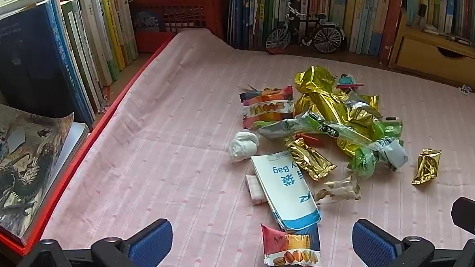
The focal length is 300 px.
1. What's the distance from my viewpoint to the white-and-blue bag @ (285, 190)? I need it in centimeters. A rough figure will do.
38 centimeters
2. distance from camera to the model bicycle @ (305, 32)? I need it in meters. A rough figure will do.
0.59 meters
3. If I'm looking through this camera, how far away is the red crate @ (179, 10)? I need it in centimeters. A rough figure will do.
56 centimeters
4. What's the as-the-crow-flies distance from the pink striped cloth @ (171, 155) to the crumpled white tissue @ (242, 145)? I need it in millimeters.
110 millimeters
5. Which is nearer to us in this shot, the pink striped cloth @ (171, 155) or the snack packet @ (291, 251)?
the snack packet
